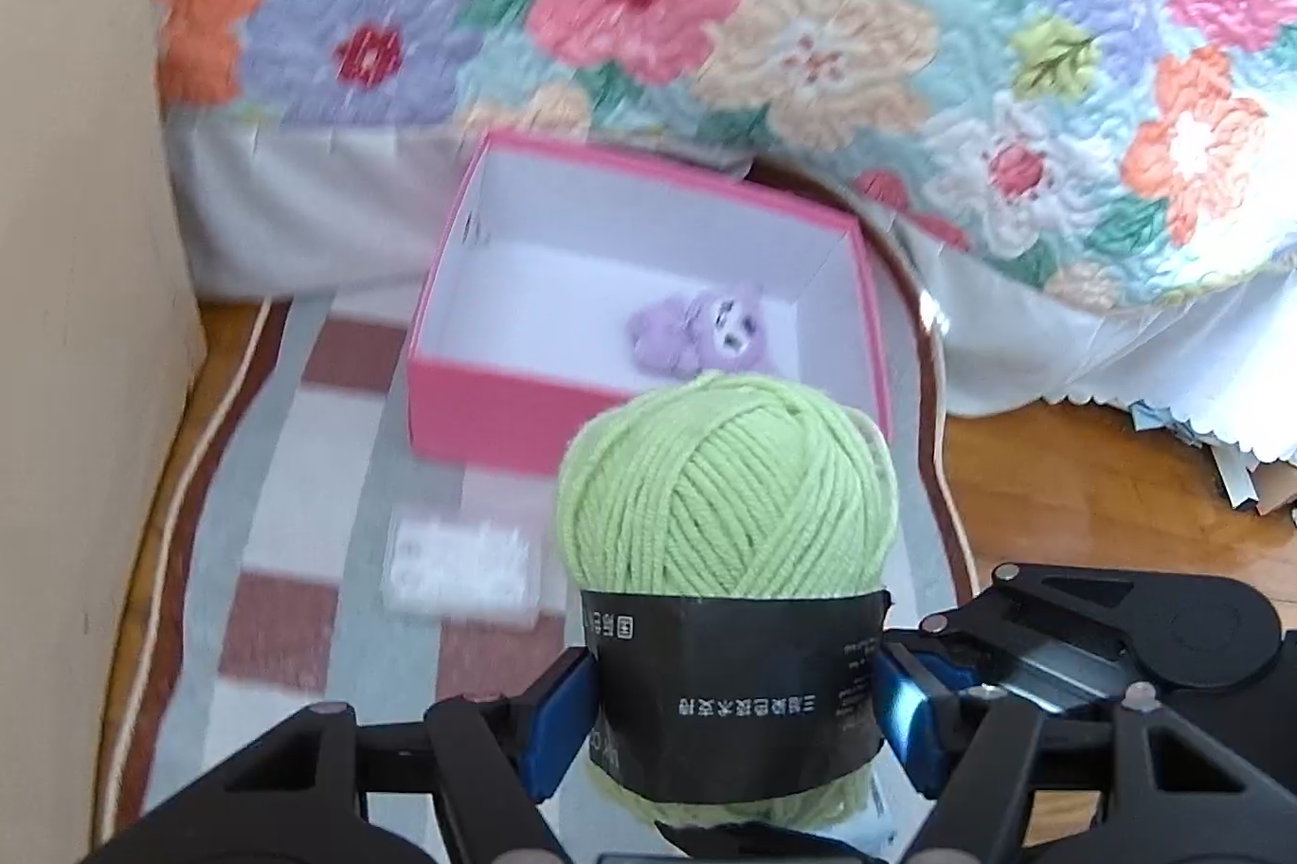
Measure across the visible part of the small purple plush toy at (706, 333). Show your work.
Actual span ≈ 10.3 cm
Edge pixels: (632, 342), (765, 327)
Apparent span = √((765 - 632)² + (342 - 327)²) = 134 px
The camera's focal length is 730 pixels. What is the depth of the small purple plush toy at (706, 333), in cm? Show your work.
Distance from the camera = focal length · actual span / apparent span = 730 · 10.3 / 134 = 56.1 cm
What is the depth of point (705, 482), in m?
0.13
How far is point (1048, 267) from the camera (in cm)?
50.4
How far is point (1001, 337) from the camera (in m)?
0.57
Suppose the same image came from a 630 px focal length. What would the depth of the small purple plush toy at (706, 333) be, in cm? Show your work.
Distance from the camera = focal length · actual span / apparent span = 630 · 10.3 / 134 = 48.4 cm
